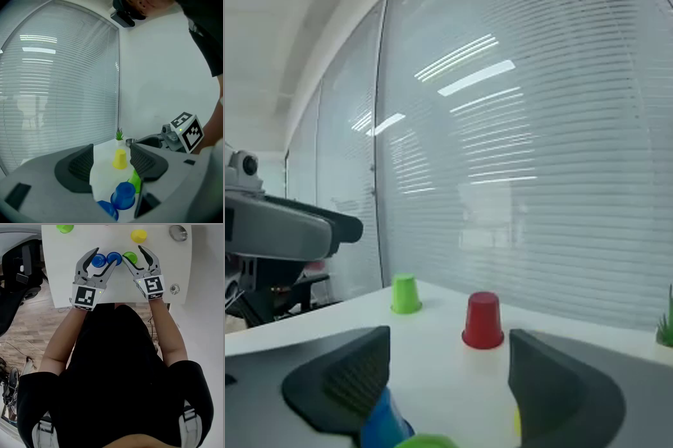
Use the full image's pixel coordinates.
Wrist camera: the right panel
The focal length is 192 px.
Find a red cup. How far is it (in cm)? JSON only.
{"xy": [481, 319], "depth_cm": 28.6}
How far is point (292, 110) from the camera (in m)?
2.411
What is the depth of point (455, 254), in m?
0.587
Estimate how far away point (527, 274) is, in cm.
46.0
